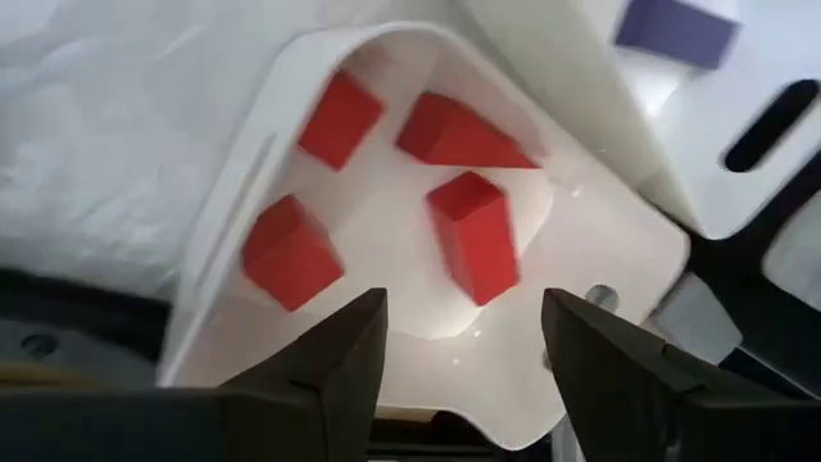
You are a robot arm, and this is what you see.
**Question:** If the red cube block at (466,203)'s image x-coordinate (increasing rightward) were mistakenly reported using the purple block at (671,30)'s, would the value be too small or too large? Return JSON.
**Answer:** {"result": "too large"}

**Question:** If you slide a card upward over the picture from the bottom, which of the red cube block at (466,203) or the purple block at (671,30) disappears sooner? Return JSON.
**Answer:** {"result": "the red cube block"}

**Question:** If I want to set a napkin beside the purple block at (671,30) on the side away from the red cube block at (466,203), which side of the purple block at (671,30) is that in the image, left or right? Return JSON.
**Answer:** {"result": "right"}

